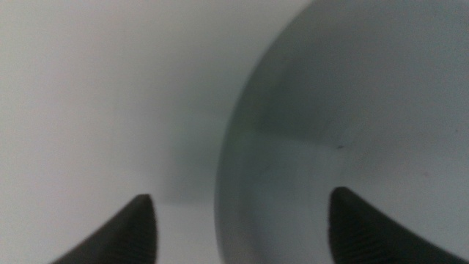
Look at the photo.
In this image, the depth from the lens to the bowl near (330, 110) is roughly 151 millimetres.
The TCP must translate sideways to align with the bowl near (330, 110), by 39 millimetres right.
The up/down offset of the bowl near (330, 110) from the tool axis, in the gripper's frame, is 24 millimetres up.
